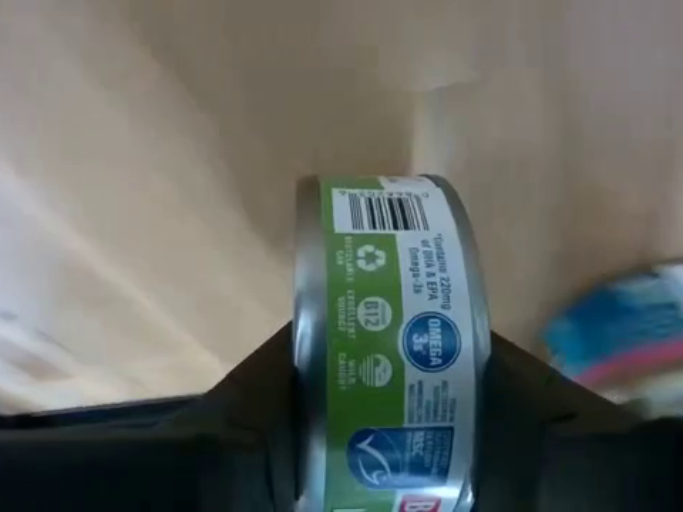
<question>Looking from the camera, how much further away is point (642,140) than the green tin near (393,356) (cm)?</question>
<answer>4.7</answer>
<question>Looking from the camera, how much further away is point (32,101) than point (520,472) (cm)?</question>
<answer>4.8</answer>
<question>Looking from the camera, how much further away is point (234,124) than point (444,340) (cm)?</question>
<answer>4.2</answer>
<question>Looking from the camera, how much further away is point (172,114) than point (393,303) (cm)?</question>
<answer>3.9</answer>
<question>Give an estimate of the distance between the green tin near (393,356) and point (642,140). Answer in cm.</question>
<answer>9.7</answer>
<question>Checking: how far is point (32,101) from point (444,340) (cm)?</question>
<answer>11.5</answer>
